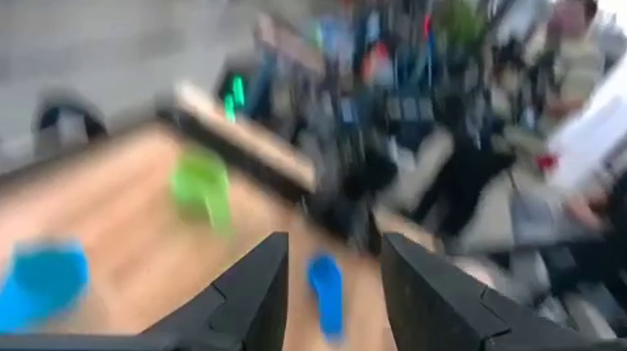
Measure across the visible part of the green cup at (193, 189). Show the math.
Physical size ≈ 7.7 cm
Endpoints: (172, 190), (227, 188)
Apparent size = √((227 - 172)² + (190 - 188)²) = 55 px
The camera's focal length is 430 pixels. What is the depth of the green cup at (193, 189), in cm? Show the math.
Depth = focal length · physical size / apparent size = 430 · 7.7 / 55 = 60.2 cm
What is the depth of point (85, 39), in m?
2.808
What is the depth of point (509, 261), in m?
0.692
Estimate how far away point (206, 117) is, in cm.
84.1
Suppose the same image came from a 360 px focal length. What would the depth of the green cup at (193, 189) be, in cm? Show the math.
Depth = focal length · physical size / apparent size = 360 · 7.7 / 55 = 50.4 cm
